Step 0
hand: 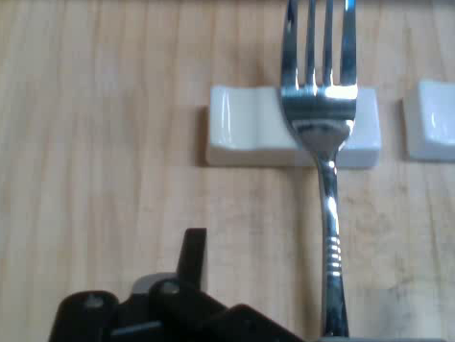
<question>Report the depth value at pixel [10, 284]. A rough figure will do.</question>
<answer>I'd say 24 centimeters.</answer>
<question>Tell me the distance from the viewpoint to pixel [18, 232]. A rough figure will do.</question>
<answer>Around 24 centimeters.</answer>
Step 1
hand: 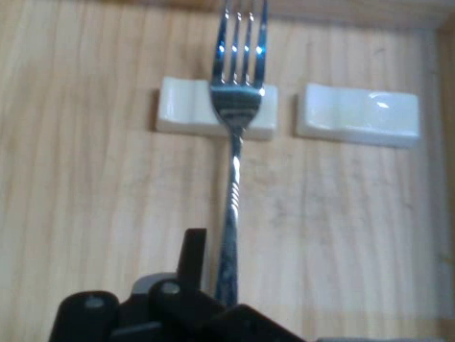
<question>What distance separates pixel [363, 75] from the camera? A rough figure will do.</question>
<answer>Estimated at 40 centimeters.</answer>
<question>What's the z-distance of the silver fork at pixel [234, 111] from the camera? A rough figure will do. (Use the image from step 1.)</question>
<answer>36 centimeters from the camera.</answer>
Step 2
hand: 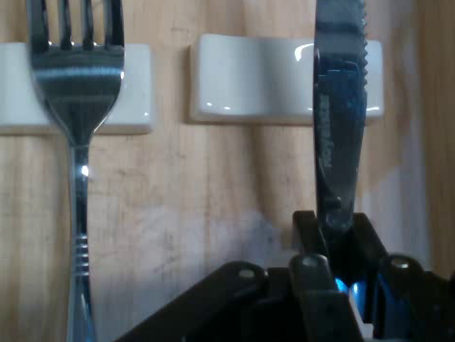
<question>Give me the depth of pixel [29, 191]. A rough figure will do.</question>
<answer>The depth is 22 centimeters.</answer>
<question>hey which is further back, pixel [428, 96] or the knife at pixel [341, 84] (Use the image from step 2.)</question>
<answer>Pixel [428, 96] is farther.</answer>
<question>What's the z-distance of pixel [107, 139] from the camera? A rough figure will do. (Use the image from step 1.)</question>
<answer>About 36 centimeters from the camera.</answer>
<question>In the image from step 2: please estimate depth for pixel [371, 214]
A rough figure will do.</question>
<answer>24 centimeters from the camera.</answer>
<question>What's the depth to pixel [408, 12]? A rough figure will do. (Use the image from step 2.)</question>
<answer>Maybe 25 centimeters.</answer>
